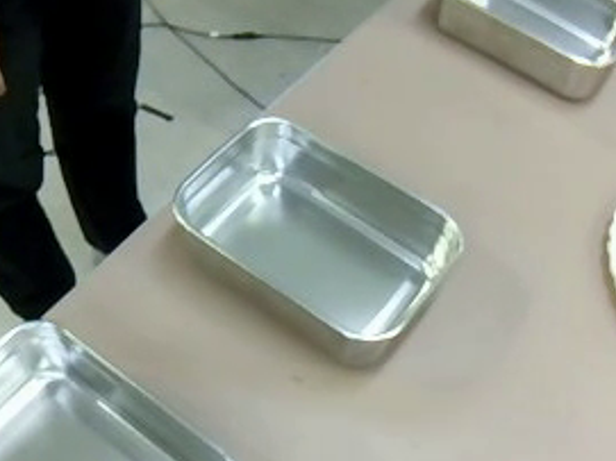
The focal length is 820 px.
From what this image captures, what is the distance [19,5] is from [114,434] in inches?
22.60

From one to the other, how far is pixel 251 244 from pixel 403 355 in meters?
0.140

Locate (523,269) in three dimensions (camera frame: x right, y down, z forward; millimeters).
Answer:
(170, 28, 632)

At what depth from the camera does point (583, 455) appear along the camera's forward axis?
21.34 inches

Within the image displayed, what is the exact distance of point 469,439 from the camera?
1.777ft

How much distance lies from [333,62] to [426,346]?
0.957 ft

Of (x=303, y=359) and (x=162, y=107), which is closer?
(x=303, y=359)

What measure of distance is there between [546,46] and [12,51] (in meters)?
0.610

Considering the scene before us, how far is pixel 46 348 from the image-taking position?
0.502m

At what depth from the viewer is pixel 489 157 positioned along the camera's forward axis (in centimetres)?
69.8

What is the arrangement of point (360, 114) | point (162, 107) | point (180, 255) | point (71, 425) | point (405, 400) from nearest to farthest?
point (71, 425) < point (405, 400) < point (180, 255) < point (360, 114) < point (162, 107)

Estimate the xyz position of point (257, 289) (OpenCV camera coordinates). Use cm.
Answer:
(-3.4, 4.0, 56.1)

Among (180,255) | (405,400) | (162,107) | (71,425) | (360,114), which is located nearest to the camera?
(71,425)

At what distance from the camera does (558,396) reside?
1.866 feet

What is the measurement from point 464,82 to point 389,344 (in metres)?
0.309

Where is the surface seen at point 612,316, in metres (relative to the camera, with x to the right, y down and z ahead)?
(0.239, 0.062, 0.613)

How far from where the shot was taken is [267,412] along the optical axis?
539 millimetres

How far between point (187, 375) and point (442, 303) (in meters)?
0.195

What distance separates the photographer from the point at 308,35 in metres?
2.108

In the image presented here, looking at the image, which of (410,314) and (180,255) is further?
(180,255)

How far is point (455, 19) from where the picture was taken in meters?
0.765

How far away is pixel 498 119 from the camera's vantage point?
72.7 cm
